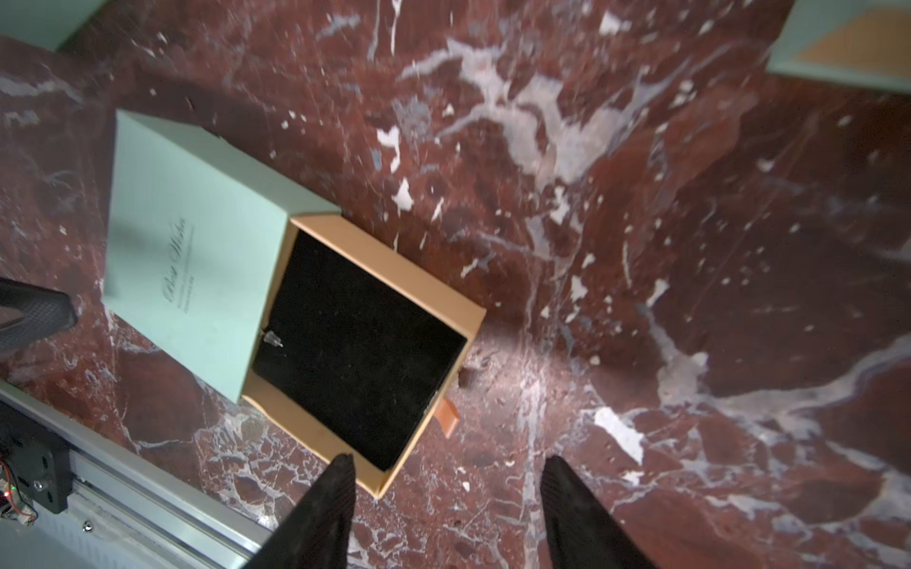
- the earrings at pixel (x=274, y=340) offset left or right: 81mm to the left
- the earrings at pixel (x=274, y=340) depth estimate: 150mm
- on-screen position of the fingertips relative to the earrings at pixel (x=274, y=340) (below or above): below
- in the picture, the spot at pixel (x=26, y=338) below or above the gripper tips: above
